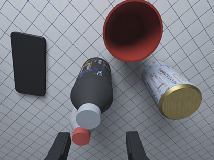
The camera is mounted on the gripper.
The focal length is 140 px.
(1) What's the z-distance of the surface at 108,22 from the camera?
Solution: 0.213 metres
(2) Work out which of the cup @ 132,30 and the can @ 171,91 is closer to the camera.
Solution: The can
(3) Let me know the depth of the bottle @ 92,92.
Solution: 0.186 metres
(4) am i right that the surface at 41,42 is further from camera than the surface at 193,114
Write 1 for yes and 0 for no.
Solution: 0
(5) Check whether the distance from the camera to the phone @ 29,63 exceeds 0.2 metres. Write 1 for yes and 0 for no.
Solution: 1
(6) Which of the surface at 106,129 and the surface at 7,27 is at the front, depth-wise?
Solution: The surface at 7,27
